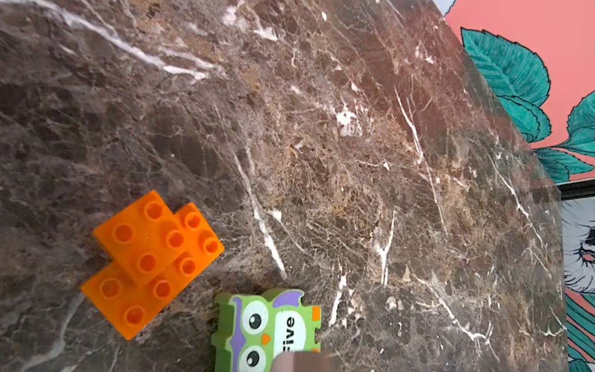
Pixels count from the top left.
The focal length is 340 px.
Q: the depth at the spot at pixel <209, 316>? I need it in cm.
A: 19.1 centimetres
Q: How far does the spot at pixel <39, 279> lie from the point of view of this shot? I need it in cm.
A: 14.9 centimetres
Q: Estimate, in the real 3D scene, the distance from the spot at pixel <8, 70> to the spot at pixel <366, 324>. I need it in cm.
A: 26.7 centimetres
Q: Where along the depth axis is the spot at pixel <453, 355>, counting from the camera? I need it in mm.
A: 351 millimetres
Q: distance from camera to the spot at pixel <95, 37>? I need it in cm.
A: 18.3 centimetres
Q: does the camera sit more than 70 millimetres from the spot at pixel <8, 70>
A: Yes
